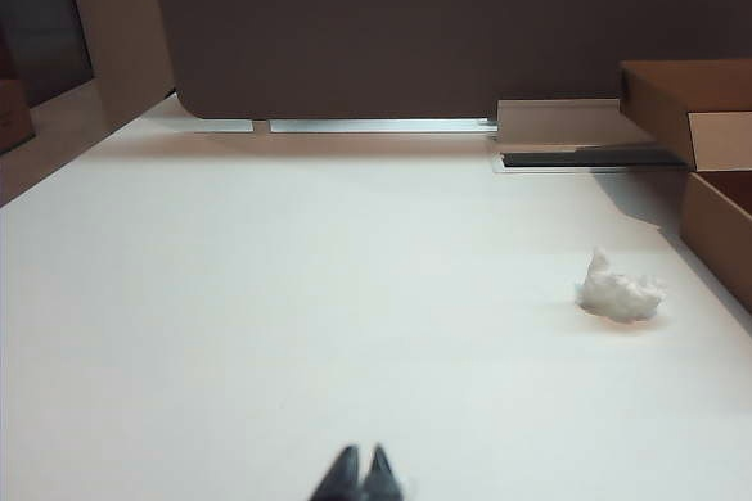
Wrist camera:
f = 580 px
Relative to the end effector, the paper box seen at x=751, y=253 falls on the right.
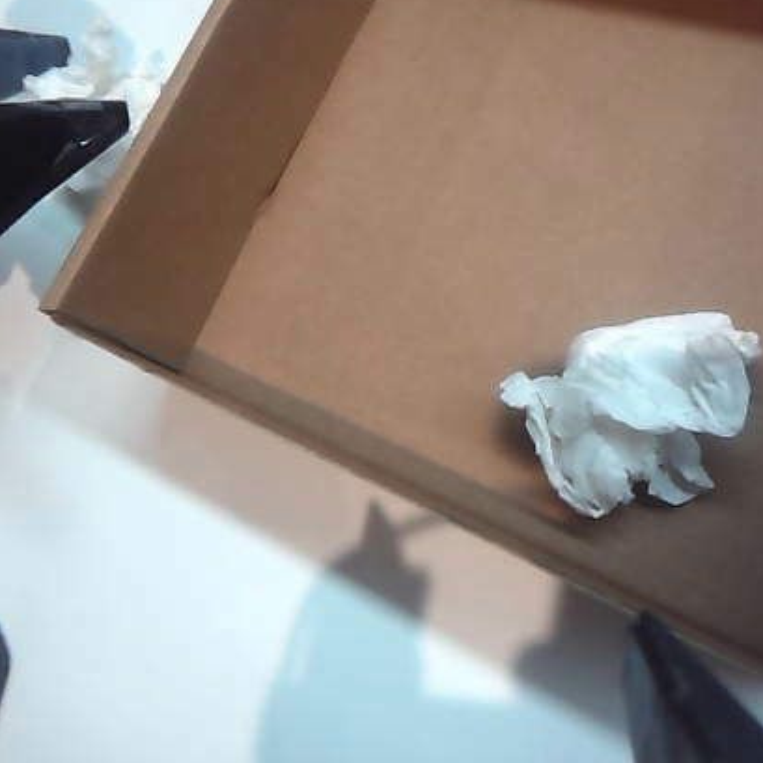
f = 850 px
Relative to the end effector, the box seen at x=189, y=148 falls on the left.
